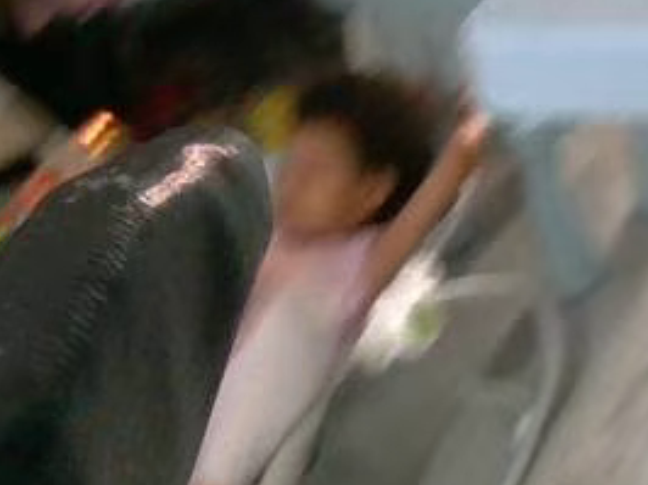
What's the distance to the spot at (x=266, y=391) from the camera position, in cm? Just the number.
95.3

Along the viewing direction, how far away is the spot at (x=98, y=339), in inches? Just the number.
2.7

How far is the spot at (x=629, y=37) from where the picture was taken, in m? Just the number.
0.411

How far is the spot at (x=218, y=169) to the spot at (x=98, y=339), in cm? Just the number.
2.8

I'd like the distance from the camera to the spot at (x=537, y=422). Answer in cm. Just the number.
118.2

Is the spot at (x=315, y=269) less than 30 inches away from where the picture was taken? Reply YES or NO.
NO

